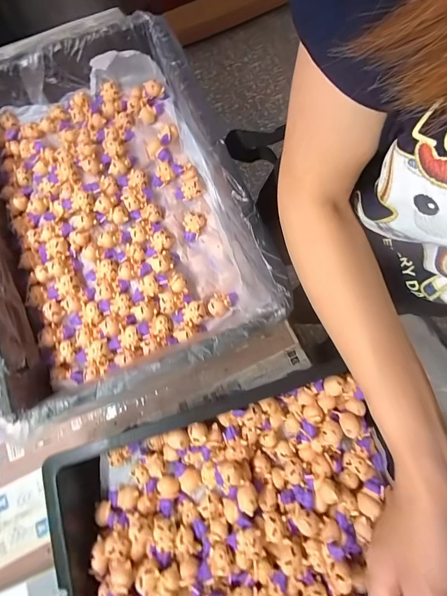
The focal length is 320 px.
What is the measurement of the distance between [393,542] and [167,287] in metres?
0.331

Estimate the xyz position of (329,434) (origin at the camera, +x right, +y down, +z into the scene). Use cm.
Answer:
(13.9, 17.5, 46.4)

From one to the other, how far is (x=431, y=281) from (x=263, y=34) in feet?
6.100

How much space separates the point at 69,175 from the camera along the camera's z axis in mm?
454

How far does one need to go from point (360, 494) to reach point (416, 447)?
30.4 cm

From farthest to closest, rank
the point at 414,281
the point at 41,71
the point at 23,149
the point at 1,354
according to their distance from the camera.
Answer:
the point at 23,149
the point at 41,71
the point at 1,354
the point at 414,281

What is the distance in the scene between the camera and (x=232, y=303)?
0.454m

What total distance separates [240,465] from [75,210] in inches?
16.76

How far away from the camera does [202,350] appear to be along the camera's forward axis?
36.9 cm

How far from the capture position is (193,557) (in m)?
0.455

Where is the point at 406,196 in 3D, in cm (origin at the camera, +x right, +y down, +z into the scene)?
(10.1, -5.8, 17.4)

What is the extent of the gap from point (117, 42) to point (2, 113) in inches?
9.11

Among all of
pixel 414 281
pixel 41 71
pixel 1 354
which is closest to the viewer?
pixel 414 281

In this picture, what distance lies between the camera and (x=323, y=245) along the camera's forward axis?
25.4cm

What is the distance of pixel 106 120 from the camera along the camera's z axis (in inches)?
19.47

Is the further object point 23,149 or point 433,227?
point 23,149

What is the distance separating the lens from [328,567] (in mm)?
434

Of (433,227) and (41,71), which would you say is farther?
(41,71)

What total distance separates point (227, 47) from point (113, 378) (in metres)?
1.792

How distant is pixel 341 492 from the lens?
0.464 m

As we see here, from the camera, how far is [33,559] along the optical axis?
1.670 ft

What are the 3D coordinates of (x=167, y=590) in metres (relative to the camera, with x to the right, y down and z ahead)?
(-0.068, 0.335, 0.426)

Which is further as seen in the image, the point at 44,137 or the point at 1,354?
the point at 44,137
